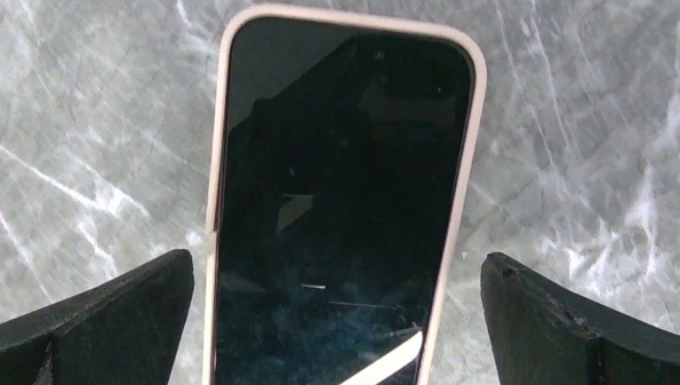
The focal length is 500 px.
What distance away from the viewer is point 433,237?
0.484 ft

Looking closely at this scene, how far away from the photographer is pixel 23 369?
7.5cm

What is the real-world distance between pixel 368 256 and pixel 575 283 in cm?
6.9

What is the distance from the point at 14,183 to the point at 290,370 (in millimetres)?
114

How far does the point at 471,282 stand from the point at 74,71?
5.70 inches

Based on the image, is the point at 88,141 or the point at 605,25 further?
the point at 88,141

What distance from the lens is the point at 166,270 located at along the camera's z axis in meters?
0.129

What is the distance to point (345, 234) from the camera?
0.151 meters

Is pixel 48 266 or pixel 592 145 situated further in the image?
pixel 48 266

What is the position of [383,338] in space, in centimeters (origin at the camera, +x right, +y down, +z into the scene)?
(1.4, 4.7, 15.9)

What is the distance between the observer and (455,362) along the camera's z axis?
171 mm

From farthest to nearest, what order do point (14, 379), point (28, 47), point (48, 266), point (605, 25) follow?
point (48, 266) → point (28, 47) → point (605, 25) → point (14, 379)

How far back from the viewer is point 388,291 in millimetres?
154

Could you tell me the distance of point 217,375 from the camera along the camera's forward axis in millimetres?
170

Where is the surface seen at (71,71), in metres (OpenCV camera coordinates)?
(-0.085, -0.038, 0.159)

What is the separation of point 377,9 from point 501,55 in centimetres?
3.8

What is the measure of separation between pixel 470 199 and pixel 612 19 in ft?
0.213

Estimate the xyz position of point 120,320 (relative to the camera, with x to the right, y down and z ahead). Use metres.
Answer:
(-0.046, 0.027, 0.105)

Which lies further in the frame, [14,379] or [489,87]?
[489,87]

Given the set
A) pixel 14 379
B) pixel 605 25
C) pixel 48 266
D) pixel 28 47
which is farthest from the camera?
pixel 48 266

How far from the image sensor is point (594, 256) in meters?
0.155

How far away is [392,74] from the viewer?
137 millimetres

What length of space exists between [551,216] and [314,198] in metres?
0.074
